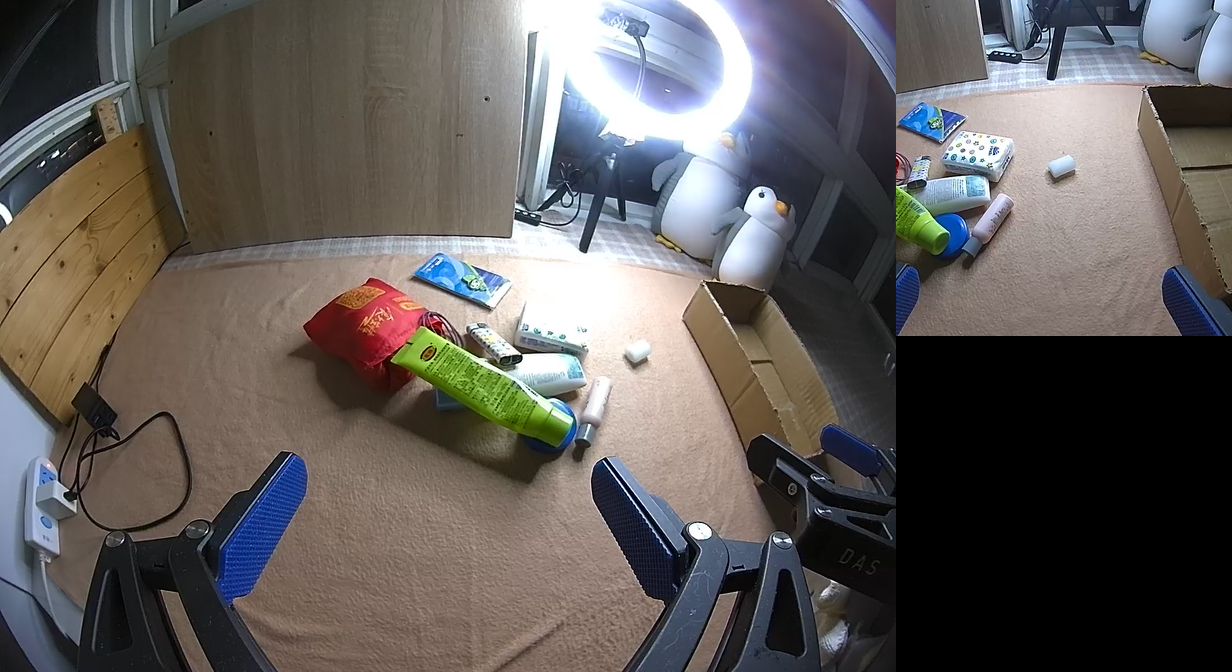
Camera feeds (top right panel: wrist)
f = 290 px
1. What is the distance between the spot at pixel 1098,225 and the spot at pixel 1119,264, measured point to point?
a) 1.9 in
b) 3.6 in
a
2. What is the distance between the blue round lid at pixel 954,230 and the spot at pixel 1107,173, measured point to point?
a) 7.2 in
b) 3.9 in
a
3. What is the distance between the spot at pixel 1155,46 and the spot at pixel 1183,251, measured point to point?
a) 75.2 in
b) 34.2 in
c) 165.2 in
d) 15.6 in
d
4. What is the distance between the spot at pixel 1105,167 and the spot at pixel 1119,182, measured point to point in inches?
1.0 in
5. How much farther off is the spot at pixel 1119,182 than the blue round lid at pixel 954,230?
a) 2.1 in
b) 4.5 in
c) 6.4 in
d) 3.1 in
a
